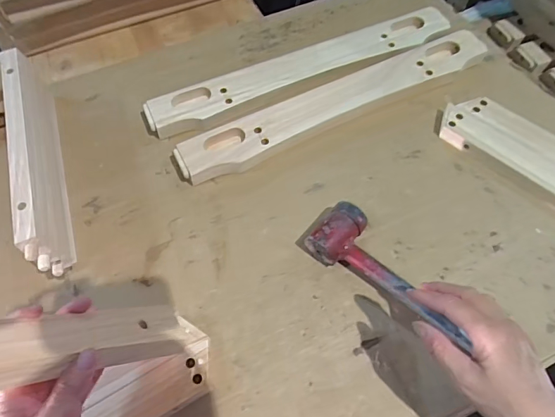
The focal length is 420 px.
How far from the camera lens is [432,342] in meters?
0.353

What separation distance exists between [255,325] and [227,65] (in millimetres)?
419

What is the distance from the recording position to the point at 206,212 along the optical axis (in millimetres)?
541

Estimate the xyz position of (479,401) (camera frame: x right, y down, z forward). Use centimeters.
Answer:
(15.4, 14.7, 32.1)

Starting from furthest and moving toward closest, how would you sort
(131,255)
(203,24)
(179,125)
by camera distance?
(203,24), (179,125), (131,255)

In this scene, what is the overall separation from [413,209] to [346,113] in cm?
16.6

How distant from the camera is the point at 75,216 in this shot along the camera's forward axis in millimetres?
538

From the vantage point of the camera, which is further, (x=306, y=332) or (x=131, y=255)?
(x=131, y=255)

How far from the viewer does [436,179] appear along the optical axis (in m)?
0.555

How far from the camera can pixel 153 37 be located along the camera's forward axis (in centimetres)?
74.3

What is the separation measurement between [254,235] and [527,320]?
325mm

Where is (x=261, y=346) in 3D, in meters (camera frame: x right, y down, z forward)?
(-0.017, 0.150, 0.457)

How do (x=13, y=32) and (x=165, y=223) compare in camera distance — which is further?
(x=13, y=32)

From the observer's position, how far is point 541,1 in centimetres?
75.8

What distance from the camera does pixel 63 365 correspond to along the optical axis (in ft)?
1.043

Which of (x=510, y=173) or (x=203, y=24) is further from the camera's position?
(x=203, y=24)

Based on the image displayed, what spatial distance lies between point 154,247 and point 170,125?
0.584 ft

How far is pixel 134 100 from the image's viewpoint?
2.119 ft

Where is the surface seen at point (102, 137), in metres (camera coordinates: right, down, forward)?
(-0.254, -0.103, 0.610)

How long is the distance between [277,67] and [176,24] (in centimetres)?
26.8

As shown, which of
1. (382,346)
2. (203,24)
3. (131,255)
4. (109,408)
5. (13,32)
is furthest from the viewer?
(203,24)

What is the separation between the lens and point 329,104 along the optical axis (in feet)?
1.945

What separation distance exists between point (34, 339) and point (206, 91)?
1.344 feet
